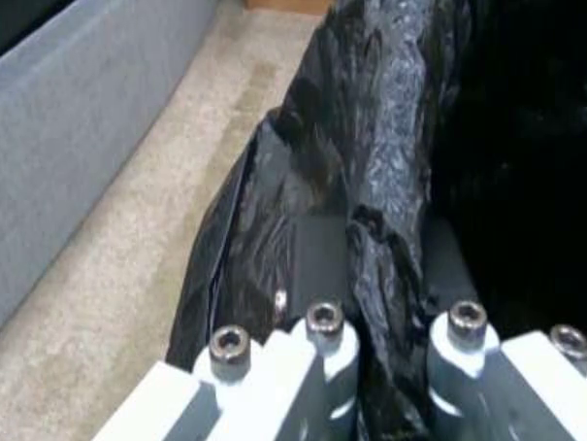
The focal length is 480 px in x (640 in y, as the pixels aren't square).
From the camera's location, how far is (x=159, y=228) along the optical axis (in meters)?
0.646

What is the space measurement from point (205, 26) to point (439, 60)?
0.919m

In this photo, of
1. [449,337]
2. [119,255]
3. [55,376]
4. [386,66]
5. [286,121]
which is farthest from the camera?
[119,255]

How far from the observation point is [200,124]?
2.623ft

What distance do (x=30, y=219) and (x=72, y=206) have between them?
0.070 m

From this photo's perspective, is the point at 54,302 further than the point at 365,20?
Yes

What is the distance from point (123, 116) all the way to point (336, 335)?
675 mm

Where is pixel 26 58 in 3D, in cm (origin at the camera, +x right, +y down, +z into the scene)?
(-29.7, -13.6, 54.4)

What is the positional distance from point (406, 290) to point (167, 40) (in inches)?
31.21

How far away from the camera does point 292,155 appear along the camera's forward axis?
14.8 centimetres

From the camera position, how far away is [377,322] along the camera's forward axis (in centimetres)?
9.7

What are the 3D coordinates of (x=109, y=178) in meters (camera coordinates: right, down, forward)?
(-0.260, -0.045, 0.688)

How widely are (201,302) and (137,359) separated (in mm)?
418

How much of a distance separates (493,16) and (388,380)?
10.5cm

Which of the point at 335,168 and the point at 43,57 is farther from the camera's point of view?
the point at 43,57

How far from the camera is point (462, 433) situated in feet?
0.305

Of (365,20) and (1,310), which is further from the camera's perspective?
(1,310)

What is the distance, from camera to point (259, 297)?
4.94 inches

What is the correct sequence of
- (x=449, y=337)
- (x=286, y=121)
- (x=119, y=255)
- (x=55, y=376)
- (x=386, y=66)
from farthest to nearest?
(x=119, y=255) → (x=55, y=376) → (x=286, y=121) → (x=386, y=66) → (x=449, y=337)

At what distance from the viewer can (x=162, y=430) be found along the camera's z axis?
0.248ft

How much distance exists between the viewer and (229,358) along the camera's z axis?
3.47 inches

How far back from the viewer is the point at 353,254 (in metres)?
0.104

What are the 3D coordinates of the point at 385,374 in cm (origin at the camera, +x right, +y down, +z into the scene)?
(1.8, 2.3, 9.4)
